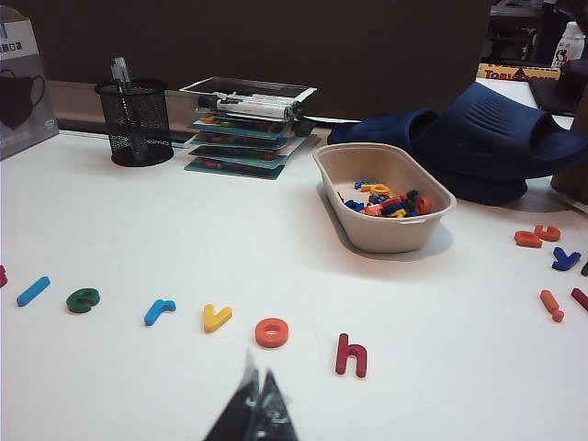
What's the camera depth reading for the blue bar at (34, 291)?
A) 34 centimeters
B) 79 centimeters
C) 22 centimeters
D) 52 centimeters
A
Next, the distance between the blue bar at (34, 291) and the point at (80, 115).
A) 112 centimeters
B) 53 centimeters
B
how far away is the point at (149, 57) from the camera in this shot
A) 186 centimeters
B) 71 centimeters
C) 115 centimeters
B
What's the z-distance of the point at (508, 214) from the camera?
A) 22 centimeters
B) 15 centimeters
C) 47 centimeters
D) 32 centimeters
C
